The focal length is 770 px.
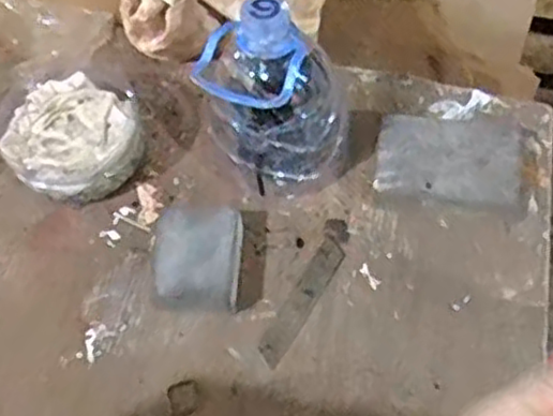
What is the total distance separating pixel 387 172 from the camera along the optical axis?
1.768ft

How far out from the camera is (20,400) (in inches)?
19.44

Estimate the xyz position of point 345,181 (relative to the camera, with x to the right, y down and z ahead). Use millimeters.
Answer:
(51, -20, 569)

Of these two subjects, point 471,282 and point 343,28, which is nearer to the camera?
point 471,282

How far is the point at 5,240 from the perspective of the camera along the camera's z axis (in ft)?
1.824

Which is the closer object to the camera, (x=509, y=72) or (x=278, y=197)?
(x=278, y=197)

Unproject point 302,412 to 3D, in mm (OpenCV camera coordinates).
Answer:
(16, 125, 477)

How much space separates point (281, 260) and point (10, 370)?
194 millimetres

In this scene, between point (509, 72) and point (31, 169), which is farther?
point (509, 72)

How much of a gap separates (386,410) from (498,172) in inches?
7.22

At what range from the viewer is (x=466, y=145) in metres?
0.544

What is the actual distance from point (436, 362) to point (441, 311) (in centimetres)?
3.6

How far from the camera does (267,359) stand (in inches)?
19.60

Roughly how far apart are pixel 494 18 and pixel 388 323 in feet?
3.769

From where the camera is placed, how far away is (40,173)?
21.33 inches

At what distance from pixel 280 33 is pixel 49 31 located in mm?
273

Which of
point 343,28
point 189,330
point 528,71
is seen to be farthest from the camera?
point 528,71

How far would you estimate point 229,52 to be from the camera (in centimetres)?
50.9

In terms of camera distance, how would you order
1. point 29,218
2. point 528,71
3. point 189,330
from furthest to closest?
point 528,71, point 29,218, point 189,330

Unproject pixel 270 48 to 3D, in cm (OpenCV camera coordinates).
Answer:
(-0.4, -9.9, 47.2)

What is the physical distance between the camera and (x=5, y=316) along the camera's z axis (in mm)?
526

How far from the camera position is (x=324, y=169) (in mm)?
558

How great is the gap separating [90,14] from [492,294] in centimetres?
40.7
